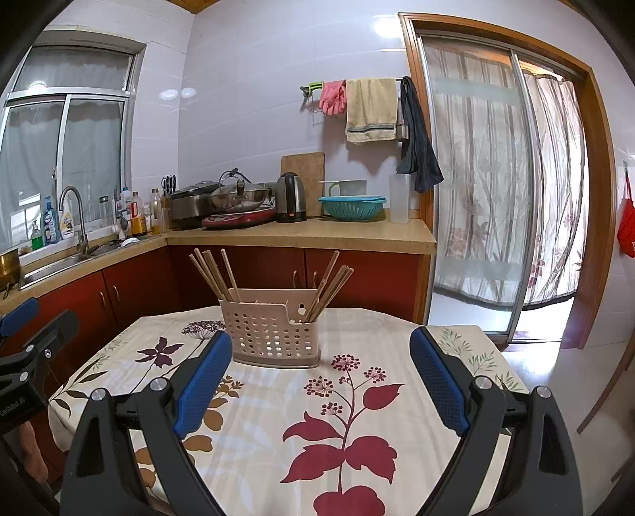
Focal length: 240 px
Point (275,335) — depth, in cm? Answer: Roughly 42.9 cm
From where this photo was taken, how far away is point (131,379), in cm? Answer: Roughly 36.3 cm
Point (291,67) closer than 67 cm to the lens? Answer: No
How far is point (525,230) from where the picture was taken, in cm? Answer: Roughly 109.7 cm
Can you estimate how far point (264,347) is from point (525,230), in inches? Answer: Roughly 62.0 in
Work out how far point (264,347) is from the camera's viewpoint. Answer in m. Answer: Roughly 0.441 m
